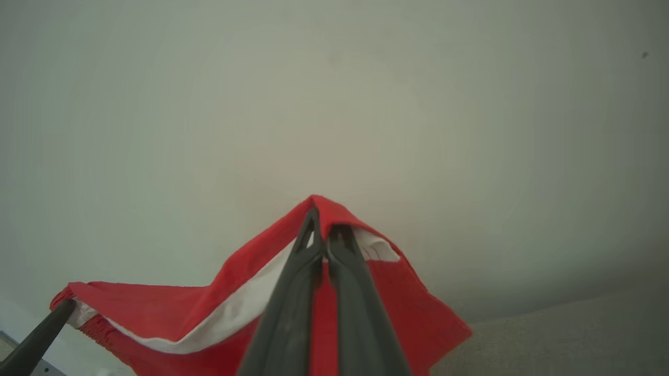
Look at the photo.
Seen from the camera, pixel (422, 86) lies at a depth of 28.2 cm.
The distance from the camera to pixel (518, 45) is 25.8 cm.
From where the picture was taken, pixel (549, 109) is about 28.2 cm away.
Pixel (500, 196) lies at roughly 33.1 cm from the camera.
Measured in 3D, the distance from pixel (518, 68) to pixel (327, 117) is 21.2 cm.
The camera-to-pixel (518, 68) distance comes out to 26.7 cm.
